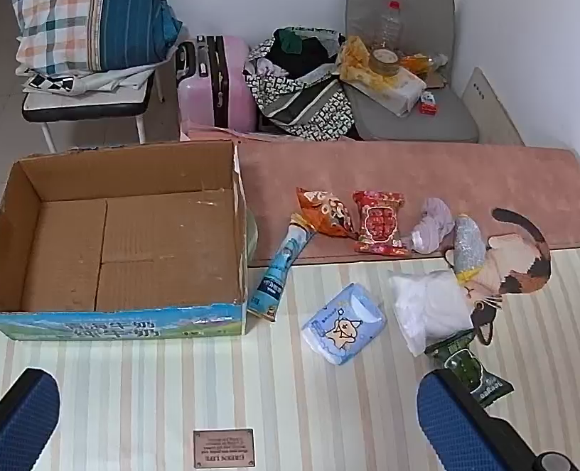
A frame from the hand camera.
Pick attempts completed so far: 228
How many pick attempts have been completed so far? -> So far, 228 pick attempts have been completed.
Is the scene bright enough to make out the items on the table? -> Yes, the scene is lit well enough to make out the items on the table.
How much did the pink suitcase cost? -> The photo can't tell me what the suitcase cost.
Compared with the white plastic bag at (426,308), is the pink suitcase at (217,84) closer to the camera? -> No
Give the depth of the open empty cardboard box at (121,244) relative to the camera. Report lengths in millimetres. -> 598 mm
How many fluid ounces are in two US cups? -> Two US cups hold 16 US fluid ounces.
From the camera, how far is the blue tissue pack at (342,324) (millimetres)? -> 544 mm
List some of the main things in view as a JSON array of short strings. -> ["open cardboard box", "blue tube-shaped package", "orange snack bag", "red snack bag", "light blue packet with a cartoon animal", "white plastic bag", "dark green snack bag", "pink suitcase", "chairs"]
